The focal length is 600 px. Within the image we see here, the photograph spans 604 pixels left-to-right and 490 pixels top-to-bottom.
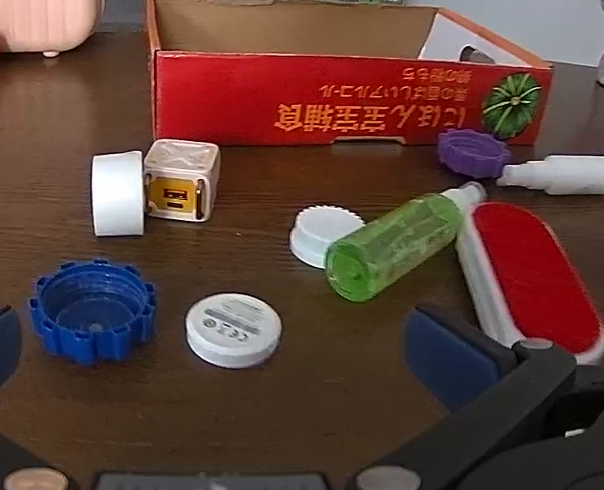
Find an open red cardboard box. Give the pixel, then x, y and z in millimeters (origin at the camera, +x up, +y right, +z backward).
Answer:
(347, 108), at (98, 34, -431)

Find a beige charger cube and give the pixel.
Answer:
(181, 180)

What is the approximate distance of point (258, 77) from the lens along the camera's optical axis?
400 millimetres

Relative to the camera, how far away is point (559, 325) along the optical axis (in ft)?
0.823

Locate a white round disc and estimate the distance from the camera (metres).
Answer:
(233, 329), 0.255 metres

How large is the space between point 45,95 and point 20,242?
236mm

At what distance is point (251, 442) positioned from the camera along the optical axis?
218 millimetres

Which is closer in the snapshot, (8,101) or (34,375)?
(34,375)

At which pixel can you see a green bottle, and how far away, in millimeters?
(394, 244), 297 millimeters

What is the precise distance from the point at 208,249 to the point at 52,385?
0.399 ft

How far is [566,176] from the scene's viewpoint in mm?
405

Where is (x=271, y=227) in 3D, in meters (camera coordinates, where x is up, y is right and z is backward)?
(0.010, -0.017, -0.344)

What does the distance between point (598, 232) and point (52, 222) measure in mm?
350

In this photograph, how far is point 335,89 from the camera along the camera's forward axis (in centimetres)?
41.9

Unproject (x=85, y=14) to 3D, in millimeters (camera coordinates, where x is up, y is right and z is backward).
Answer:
(230, -215, -548)

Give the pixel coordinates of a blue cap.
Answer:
[92, 308]

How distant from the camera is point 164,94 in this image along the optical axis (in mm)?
391

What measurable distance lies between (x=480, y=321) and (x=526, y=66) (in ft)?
0.843

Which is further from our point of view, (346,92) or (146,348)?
(346,92)

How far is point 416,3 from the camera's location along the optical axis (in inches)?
78.99

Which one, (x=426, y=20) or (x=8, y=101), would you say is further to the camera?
(x=426, y=20)

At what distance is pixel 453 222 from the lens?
328mm
